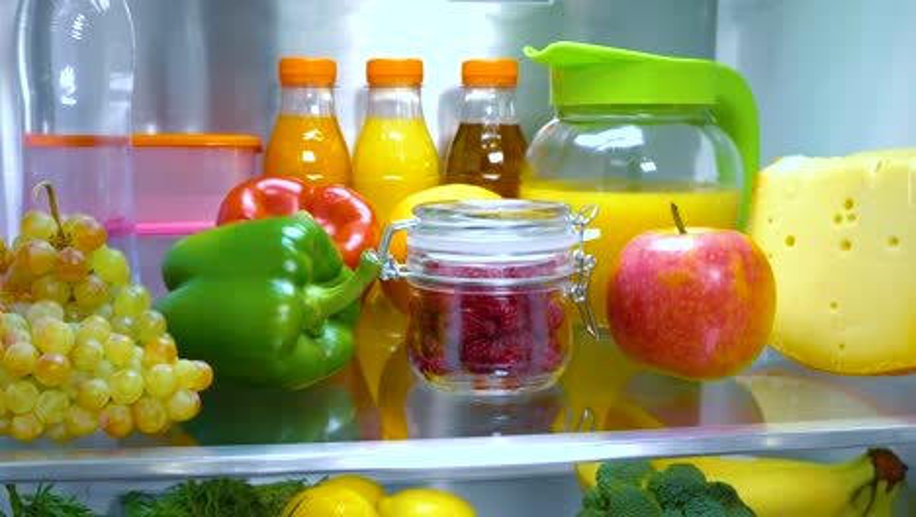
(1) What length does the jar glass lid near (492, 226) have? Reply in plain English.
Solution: The actual length of the jar glass lid near (492, 226) is close to 8.3 cm.
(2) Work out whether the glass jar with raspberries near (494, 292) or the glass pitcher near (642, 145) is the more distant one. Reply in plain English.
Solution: Between the glass jar with raspberries near (494, 292) and the glass pitcher near (642, 145), the object deeper in the scene is the glass pitcher.
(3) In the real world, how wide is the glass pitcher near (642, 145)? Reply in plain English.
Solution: The glass pitcher near (642, 145) is approximately 16.0 cm in width.
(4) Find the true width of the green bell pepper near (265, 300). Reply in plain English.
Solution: The real width of the green bell pepper near (265, 300) is roughly 9.0 cm.
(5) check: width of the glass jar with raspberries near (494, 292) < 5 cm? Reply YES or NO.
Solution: NO.
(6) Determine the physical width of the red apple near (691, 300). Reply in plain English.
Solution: The width across the red apple near (691, 300) works out to 7.8 cm.
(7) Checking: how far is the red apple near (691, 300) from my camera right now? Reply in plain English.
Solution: The red apple near (691, 300) has a depth from the camera of 80.0 cm.
